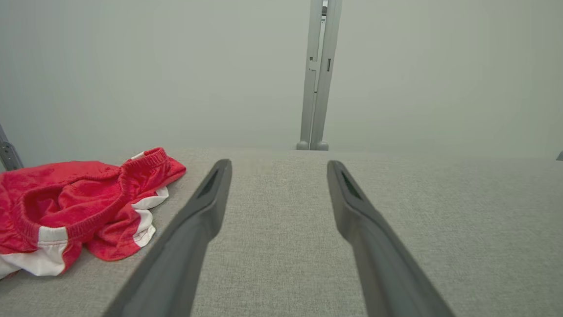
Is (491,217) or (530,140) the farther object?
(530,140)

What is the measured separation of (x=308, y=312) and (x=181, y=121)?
70.7 cm

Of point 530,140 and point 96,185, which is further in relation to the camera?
point 530,140

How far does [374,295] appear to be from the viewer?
63 mm

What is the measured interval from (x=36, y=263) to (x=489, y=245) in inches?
18.44

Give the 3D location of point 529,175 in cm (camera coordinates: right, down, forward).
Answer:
(44.2, 3.0, 42.5)

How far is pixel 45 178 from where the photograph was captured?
0.931ft

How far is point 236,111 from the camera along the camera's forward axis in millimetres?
757

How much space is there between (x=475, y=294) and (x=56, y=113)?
1084 millimetres

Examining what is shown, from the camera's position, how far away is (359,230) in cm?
7.5

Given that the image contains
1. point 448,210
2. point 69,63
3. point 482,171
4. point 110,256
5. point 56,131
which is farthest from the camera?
point 56,131

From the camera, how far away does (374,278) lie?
6.3cm

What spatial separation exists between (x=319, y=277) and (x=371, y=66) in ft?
2.140

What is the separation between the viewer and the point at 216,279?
222mm

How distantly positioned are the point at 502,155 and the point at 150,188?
112.0 cm

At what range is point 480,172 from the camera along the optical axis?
0.421 meters

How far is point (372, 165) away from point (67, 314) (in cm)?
43.4

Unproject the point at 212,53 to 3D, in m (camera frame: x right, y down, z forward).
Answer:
(-0.198, -0.303, 0.670)

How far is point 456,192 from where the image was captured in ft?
1.168

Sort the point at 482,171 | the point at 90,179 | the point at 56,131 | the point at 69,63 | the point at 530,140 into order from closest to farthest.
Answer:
the point at 90,179 → the point at 482,171 → the point at 69,63 → the point at 56,131 → the point at 530,140

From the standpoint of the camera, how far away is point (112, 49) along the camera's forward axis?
64.9 centimetres

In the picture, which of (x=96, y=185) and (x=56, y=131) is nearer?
(x=96, y=185)

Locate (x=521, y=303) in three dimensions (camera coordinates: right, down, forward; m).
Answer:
(0.219, 0.132, 0.213)
